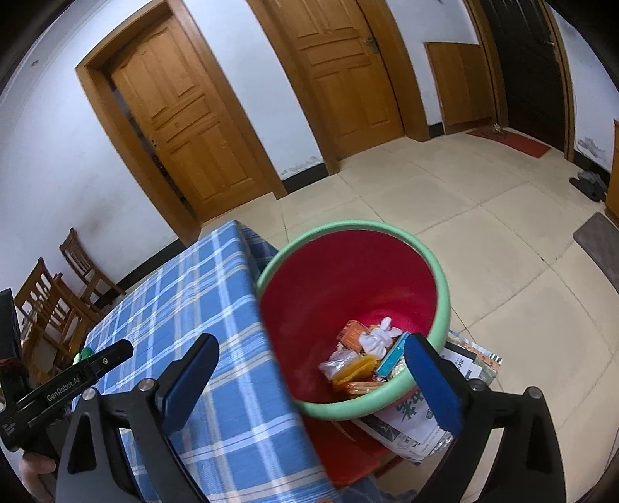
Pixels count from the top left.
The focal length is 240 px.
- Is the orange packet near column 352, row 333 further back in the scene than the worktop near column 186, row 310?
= Yes.
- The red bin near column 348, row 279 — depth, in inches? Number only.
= 15.5
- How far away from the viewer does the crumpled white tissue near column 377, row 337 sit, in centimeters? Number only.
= 39.9
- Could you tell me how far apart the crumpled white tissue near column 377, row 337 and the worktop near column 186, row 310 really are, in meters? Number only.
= 0.318
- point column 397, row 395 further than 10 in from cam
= No.
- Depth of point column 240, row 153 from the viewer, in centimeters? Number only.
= 168.5
